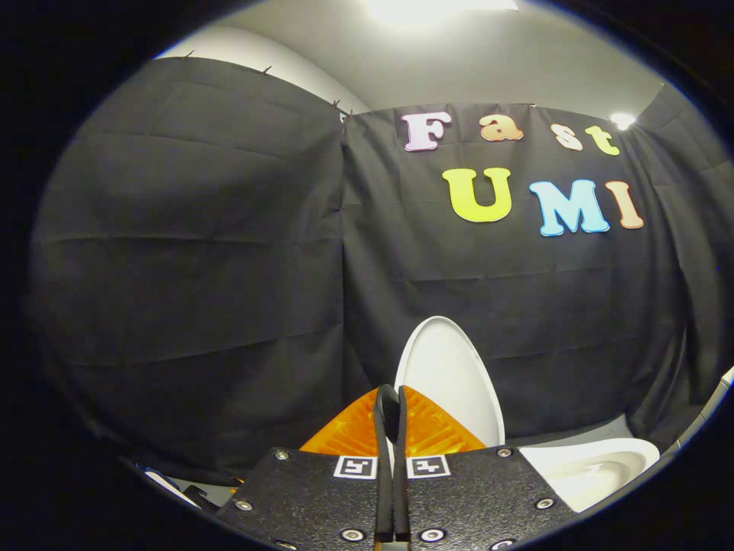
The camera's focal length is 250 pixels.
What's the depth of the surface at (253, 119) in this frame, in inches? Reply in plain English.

It's 29.4 inches away.

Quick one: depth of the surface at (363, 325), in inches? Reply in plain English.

Looks like 38.8 inches.

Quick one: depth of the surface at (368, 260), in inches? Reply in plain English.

40.5 inches from the camera.

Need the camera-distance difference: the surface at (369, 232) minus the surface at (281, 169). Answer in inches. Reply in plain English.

About 8.3 inches further away.

